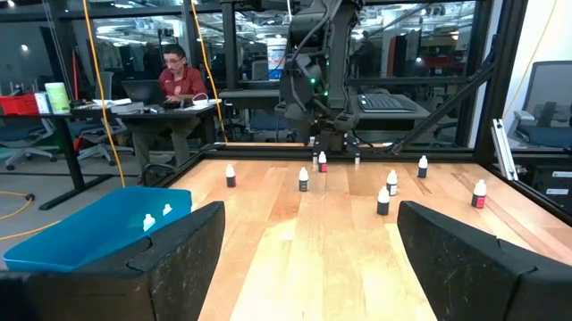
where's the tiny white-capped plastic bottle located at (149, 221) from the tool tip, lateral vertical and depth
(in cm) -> 21.0 cm left; 16.4 cm down; 26.2 cm forward.
